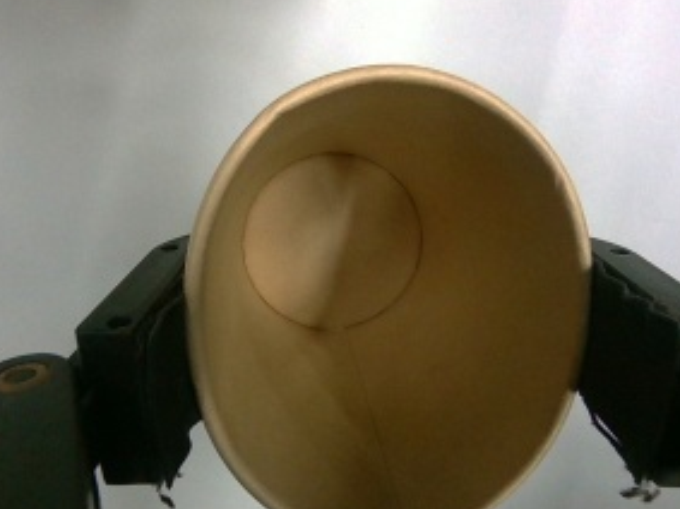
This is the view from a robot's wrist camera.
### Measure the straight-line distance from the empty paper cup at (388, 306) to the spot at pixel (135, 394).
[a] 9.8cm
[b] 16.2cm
a

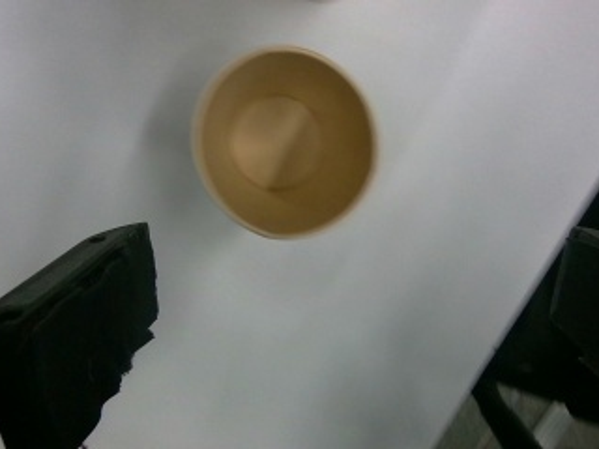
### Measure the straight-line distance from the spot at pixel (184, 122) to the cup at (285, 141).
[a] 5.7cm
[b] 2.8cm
a

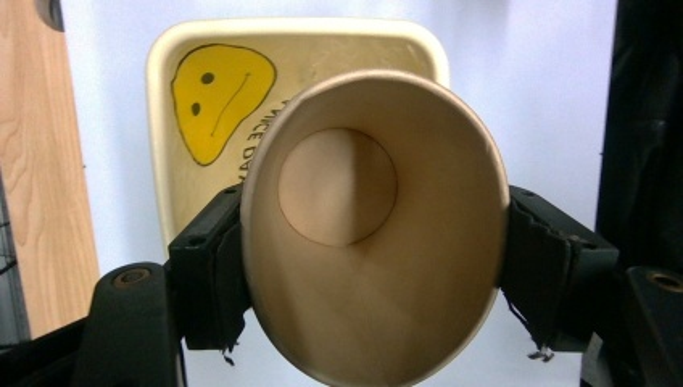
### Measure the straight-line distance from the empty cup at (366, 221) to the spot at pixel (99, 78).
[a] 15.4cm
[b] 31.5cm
b

